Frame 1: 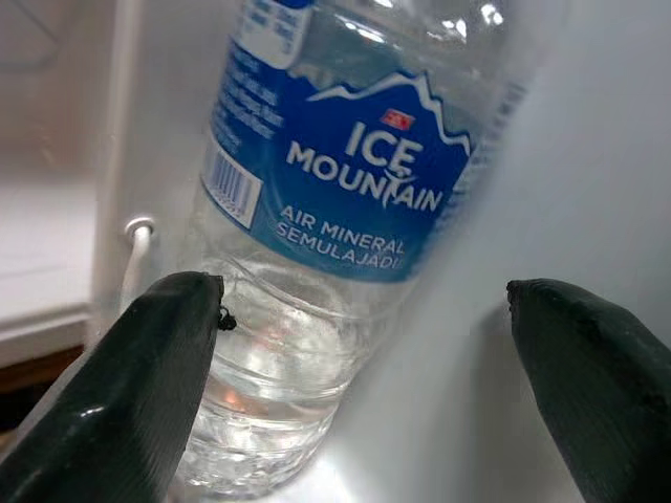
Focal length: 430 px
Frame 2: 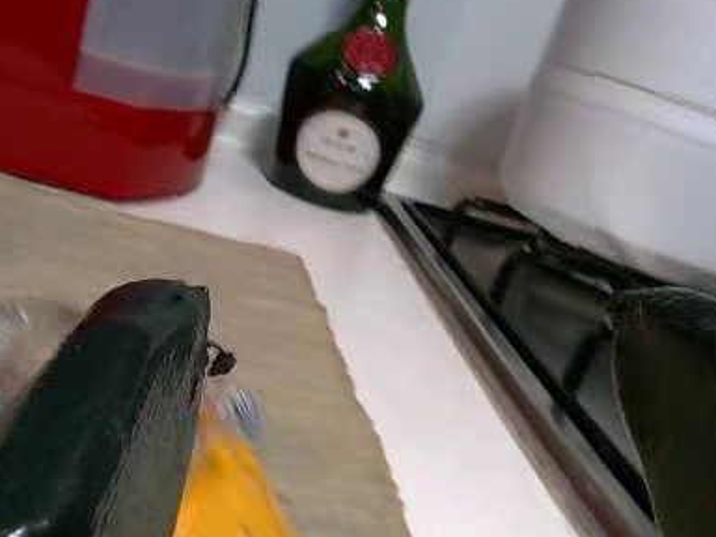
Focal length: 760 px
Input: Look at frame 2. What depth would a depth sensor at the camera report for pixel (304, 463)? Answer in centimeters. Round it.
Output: Roughly 22 centimeters
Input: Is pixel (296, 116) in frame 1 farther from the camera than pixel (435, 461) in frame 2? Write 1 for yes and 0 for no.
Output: 0
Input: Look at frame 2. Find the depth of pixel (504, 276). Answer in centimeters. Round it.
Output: Roughly 40 centimeters
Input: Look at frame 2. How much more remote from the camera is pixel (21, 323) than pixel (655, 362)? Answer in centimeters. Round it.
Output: Roughly 7 centimeters
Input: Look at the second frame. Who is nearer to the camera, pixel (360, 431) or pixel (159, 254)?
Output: Pixel (360, 431)
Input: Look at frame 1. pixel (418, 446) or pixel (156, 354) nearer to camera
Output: Pixel (156, 354)
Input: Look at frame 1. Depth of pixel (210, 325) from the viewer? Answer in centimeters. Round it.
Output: Roughly 9 centimeters
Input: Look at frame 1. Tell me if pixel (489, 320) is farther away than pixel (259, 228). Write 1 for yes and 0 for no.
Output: 1
